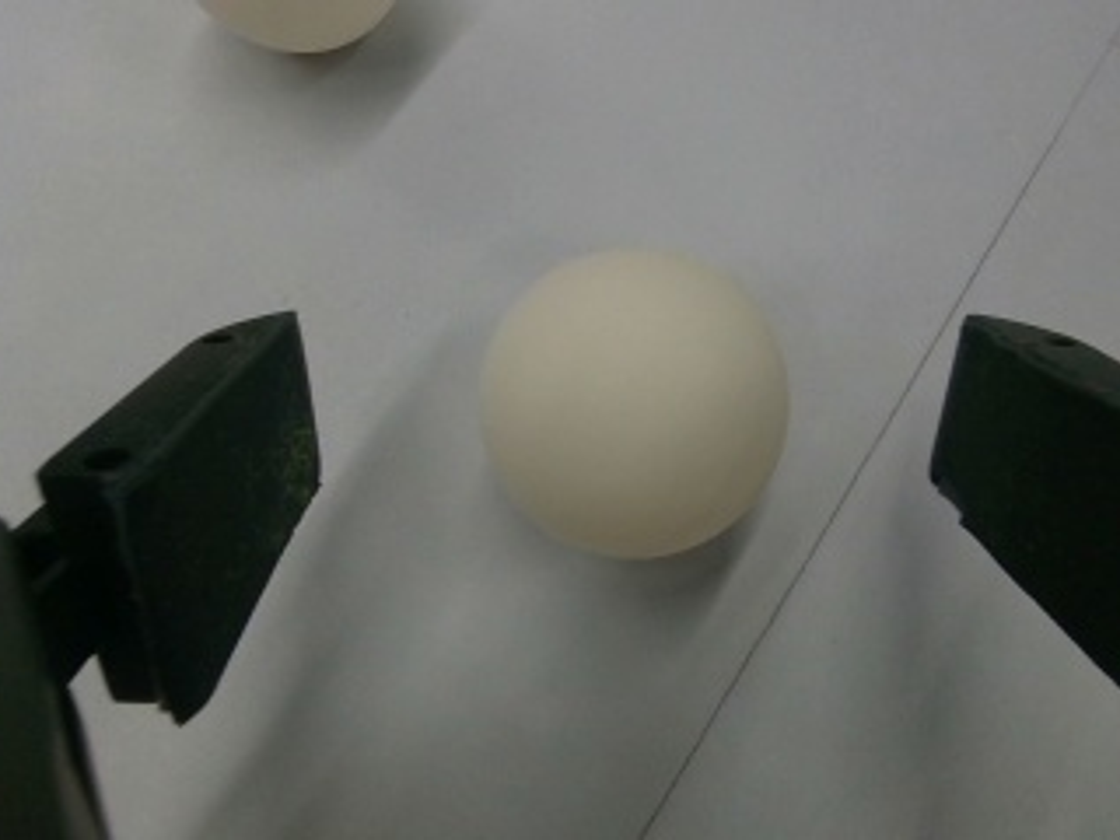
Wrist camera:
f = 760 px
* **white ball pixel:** (635, 404)
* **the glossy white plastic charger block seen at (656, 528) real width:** Glossy white plastic charger block not found.
